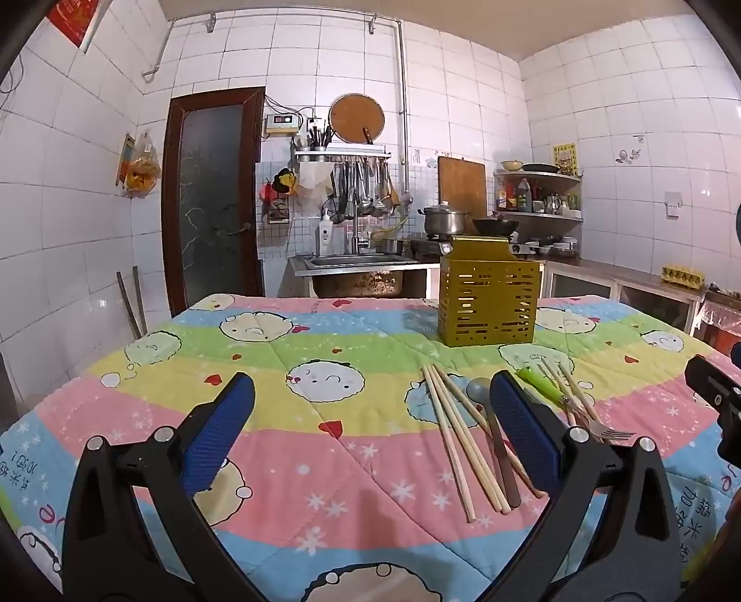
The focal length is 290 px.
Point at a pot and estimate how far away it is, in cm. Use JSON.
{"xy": [443, 220], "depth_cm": 153.9}
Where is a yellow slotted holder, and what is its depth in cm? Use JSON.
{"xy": [490, 289], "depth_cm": 40.1}
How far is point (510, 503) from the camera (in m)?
0.14
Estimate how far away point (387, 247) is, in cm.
177.7
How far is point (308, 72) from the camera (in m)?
1.45
